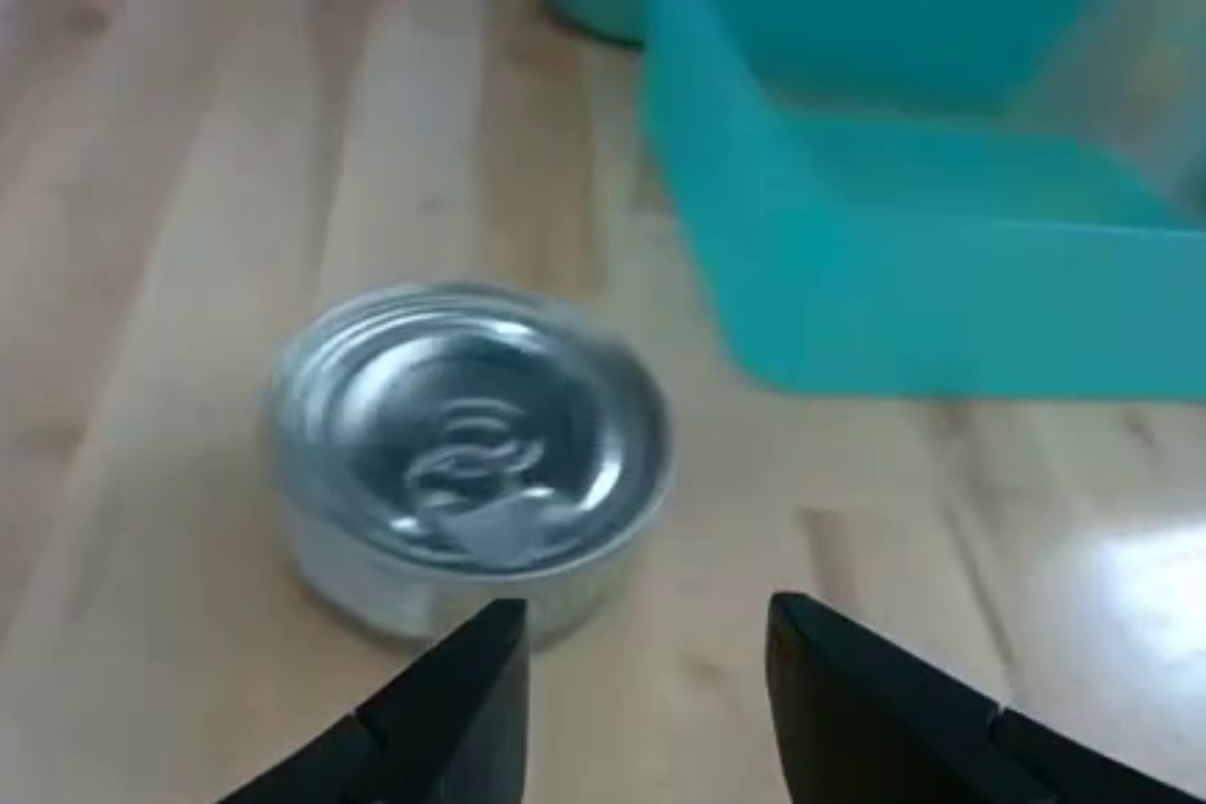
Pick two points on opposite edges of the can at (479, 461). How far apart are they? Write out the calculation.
True size: about 8.2 cm
Opposite edges: (267, 461), (669, 461)
Size in pixels = 669 - 267 = 402 px
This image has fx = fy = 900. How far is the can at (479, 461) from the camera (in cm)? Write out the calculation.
Depth = focal length * true size / size in pixels = 900 * 8.2 / 402 = 18.4 cm
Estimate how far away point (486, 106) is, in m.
0.339
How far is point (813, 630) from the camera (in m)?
0.093
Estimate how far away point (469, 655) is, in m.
0.087
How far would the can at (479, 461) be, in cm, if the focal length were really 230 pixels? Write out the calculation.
Depth = focal length * true size / size in pixels = 230 * 8.2 / 402 = 4.7 cm
